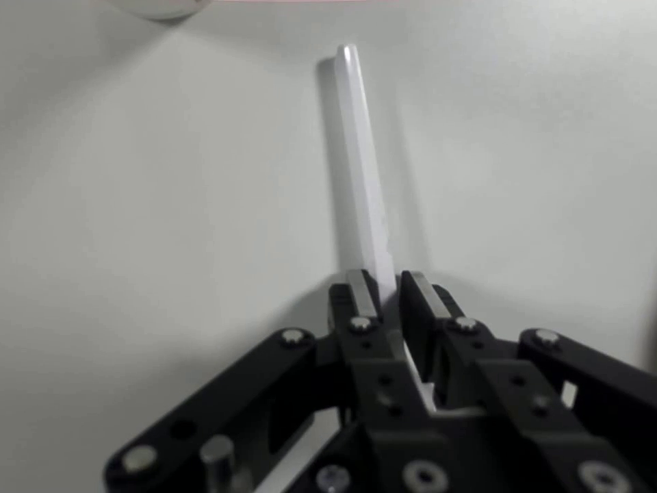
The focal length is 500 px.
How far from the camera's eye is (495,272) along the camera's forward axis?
0.193 meters

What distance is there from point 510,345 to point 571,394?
0.273ft

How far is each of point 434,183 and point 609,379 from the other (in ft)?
0.300

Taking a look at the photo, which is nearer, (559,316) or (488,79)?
(488,79)

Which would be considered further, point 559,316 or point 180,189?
point 559,316

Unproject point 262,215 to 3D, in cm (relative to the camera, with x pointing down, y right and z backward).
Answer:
(-1.1, -2.4, -18.1)

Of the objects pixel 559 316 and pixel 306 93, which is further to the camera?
pixel 559 316

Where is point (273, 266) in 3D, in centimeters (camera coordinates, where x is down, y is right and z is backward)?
(0.7, -2.0, -18.5)

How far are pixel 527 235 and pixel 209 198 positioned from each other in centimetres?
11.8

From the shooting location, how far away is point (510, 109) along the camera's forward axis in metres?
0.181

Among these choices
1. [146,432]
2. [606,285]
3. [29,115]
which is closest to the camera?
[146,432]

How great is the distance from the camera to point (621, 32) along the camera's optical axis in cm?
18.0

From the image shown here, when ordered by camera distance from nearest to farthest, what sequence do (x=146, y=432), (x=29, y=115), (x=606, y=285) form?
(x=146, y=432)
(x=29, y=115)
(x=606, y=285)

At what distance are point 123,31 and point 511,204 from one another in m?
0.148

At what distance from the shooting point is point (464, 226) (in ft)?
0.617

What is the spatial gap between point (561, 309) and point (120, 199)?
0.170 metres

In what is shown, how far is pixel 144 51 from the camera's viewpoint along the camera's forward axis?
0.546 ft

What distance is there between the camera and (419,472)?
0.075m

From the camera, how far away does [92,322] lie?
182 millimetres

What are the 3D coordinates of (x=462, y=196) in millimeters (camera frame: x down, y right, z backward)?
(-18, 49, -186)

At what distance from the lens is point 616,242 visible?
0.638 feet

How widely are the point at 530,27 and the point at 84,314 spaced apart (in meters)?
0.188

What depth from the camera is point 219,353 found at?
18.9cm
